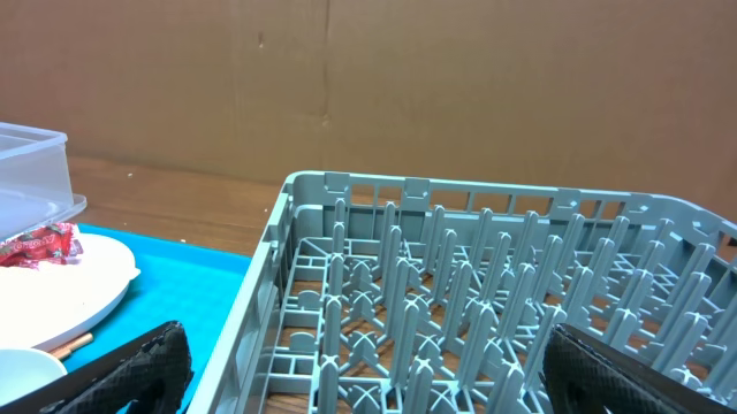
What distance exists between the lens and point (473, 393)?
11.22 inches

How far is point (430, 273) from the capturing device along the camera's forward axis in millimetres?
430

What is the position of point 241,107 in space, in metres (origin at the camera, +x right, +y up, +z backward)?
(-0.202, 0.160, -0.609)

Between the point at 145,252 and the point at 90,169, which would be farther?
the point at 90,169

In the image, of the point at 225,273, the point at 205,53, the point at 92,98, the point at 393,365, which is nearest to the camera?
the point at 393,365

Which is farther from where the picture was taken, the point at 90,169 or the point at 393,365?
the point at 90,169

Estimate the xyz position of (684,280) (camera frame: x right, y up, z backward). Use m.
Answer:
(0.348, -0.081, -0.402)

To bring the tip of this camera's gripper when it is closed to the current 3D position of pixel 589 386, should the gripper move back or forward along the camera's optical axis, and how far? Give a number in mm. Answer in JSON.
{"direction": "back", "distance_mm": 18}

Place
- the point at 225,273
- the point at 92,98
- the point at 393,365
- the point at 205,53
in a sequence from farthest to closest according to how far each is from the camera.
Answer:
1. the point at 92,98
2. the point at 205,53
3. the point at 225,273
4. the point at 393,365

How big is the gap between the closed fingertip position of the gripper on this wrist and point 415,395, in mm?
144

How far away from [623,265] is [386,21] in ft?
1.483

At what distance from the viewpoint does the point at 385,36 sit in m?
0.533

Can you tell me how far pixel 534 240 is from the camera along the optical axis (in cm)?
47.2

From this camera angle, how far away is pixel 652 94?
514 millimetres

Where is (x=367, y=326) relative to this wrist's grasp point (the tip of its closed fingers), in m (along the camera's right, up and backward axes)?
(0.003, -0.079, -0.257)

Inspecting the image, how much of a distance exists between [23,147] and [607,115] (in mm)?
748

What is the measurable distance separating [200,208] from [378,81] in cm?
32.4

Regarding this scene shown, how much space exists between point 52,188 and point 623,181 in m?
0.797

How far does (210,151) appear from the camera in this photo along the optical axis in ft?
2.134

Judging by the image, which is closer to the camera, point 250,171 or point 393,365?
point 393,365

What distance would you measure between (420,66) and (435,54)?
0.085 ft

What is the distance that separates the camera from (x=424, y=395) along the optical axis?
0.214 meters

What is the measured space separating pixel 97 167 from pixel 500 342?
700mm

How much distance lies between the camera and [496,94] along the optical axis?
1.781ft

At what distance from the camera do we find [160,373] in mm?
82

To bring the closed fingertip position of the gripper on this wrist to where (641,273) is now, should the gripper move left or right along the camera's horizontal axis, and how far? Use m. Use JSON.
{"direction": "right", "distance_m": 0.235}

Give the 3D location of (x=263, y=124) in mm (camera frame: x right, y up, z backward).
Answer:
(-168, 133, -615)
